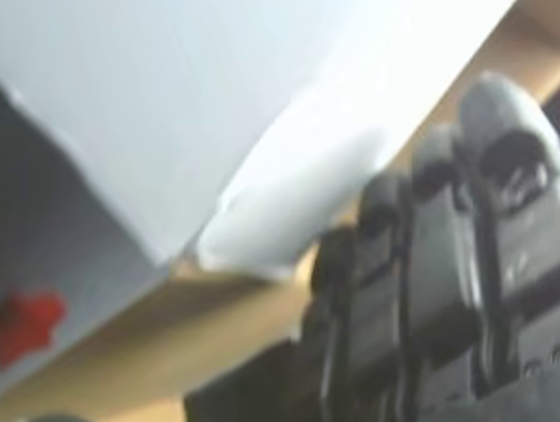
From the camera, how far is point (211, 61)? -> Approximately 15.2 centimetres.
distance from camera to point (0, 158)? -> Approximately 33.6 centimetres.
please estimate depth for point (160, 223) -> Approximately 15.4 centimetres.
